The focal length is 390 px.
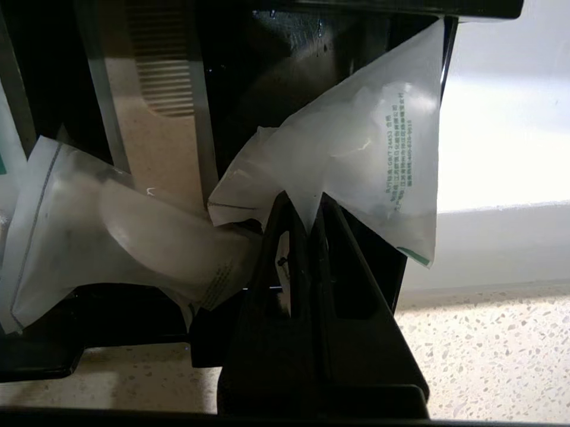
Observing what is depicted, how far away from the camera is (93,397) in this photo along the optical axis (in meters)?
0.200

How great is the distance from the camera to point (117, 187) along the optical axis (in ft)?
0.458

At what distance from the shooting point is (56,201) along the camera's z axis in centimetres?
13.1

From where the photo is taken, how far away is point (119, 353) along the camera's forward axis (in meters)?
0.194

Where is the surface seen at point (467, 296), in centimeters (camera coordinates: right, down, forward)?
(10.6, 4.9, 22.9)

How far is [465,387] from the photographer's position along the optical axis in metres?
0.252

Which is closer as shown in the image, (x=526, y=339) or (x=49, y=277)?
(x=49, y=277)

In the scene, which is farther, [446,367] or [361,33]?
[446,367]

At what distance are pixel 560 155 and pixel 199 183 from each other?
14.58 inches

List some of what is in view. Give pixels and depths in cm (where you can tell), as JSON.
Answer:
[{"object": "flat white plastic packet", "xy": [367, 147]}, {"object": "sleeved comb", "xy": [158, 119], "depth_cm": 14.0}]

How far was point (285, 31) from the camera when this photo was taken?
0.137 meters

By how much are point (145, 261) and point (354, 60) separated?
10.4cm

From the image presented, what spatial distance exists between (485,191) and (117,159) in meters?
0.330

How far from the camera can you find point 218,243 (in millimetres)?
147

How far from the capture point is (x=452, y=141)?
1.137 feet

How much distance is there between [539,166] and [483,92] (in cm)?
9.5

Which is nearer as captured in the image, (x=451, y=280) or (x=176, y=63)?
(x=176, y=63)

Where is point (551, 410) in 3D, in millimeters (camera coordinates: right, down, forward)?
(187, 138, 275)
